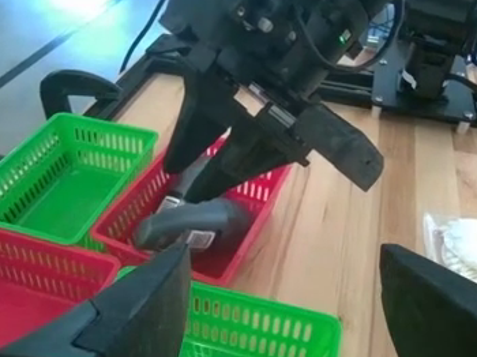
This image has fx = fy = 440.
Question: Straight-line distance, gripper fingertips to the small dark grey bottle at (198, 224)?
(A) 12.2 cm
(B) 22.7 cm
(C) 42.4 cm
(D) 79.2 cm
Answer: B

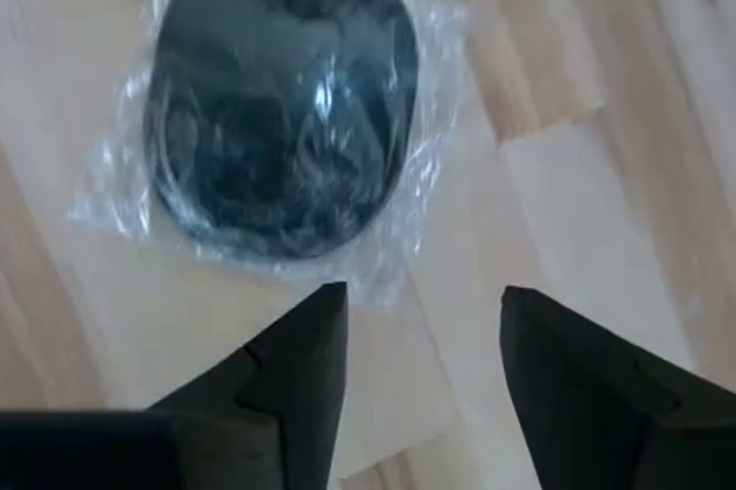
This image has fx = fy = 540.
Question: Straight-line distance, gripper fingertips to the round black disc at (285, 94)?
(A) 3.6 cm
(B) 7.8 cm
(C) 1.6 cm
Answer: B

